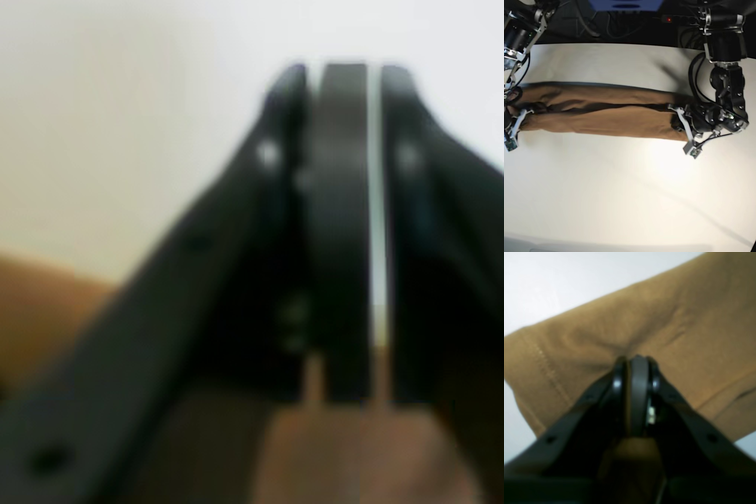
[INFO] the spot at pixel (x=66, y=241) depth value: 16.2 cm
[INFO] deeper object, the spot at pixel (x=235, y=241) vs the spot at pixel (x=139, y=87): the spot at pixel (x=139, y=87)
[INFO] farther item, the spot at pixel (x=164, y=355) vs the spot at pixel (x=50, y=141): the spot at pixel (x=50, y=141)
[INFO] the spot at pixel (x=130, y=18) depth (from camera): 17.1 cm
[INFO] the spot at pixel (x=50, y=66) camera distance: 16.4 cm
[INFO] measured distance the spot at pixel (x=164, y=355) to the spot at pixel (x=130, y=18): 11.7 cm
